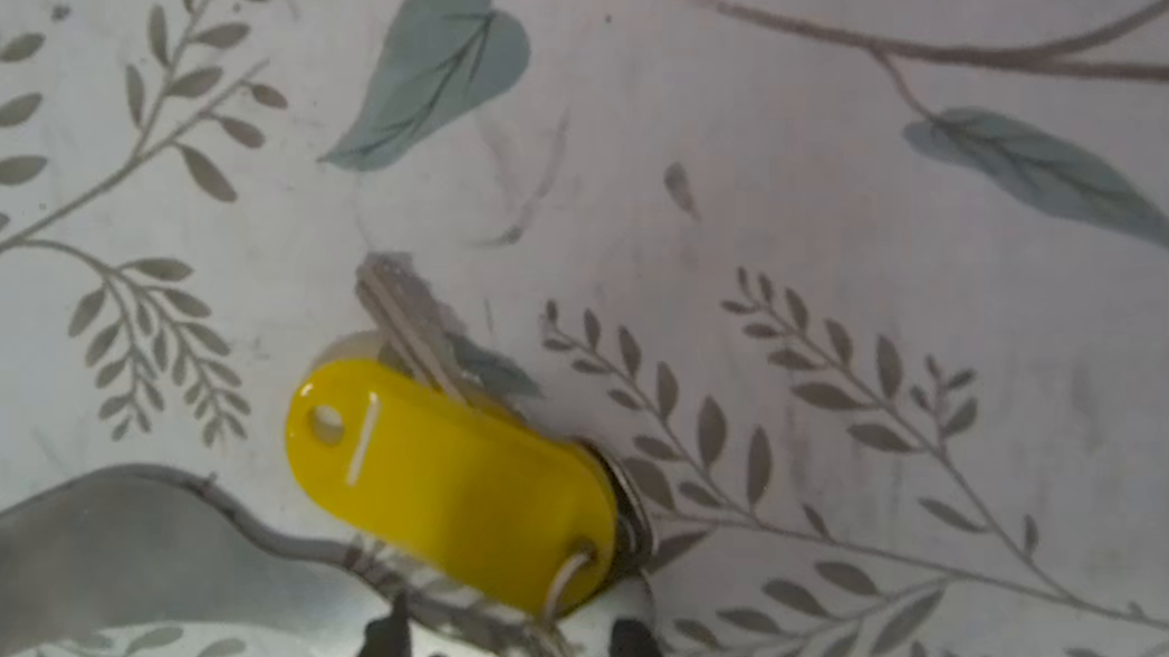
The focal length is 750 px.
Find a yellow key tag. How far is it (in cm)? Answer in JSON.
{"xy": [486, 497], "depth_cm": 10.3}
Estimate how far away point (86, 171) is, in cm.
11.1
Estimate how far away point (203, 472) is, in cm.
11.2
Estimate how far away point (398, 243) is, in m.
0.106
